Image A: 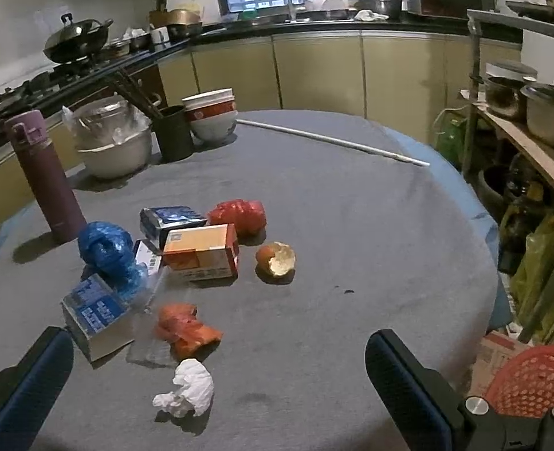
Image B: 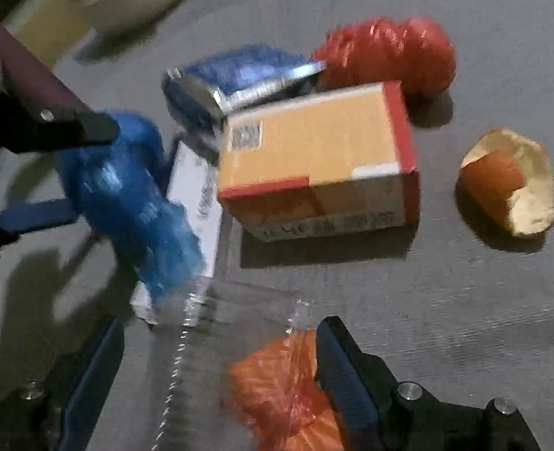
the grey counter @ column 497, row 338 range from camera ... 4.6 inches.
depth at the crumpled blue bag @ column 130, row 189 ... 6.3 inches.
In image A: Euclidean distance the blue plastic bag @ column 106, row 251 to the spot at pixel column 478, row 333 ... 17.3 inches.
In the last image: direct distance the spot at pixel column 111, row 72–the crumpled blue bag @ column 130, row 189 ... 10.7 inches.
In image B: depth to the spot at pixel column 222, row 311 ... 6.4 inches.
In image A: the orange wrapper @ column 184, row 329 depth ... 12.7 inches.
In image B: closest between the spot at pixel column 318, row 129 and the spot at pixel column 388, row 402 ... The spot at pixel column 388, row 402.
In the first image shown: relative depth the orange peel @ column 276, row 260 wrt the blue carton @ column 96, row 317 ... 2.5 inches.
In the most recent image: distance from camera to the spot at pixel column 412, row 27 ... 5.7 inches.
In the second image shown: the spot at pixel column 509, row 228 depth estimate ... 4.8 inches.
